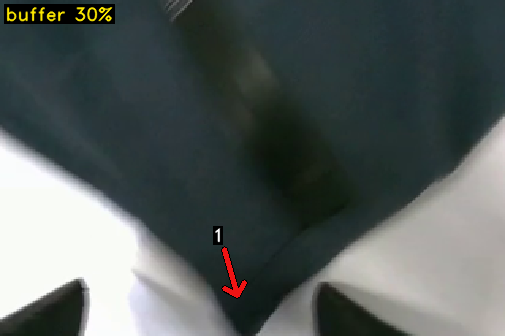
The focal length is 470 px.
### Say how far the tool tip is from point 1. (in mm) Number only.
14

